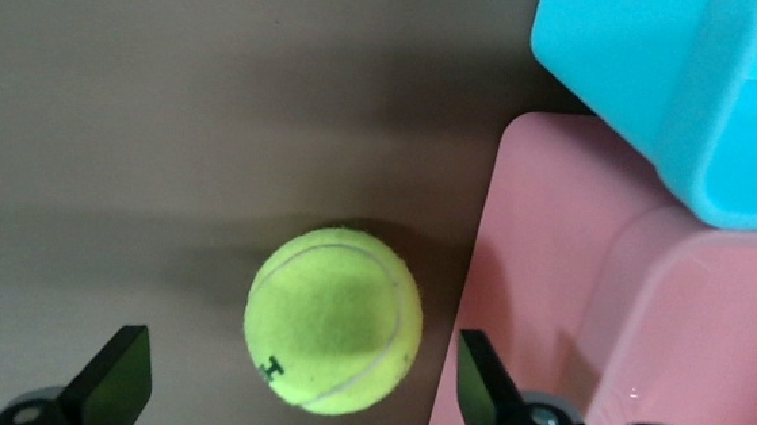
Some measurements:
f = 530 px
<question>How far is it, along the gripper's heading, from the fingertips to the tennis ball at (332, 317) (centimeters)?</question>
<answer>1.1 centimeters.</answer>
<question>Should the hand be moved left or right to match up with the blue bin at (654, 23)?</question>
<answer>Right.</answer>
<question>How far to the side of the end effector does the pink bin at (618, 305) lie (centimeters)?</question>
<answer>Right 7.6 centimeters.</answer>
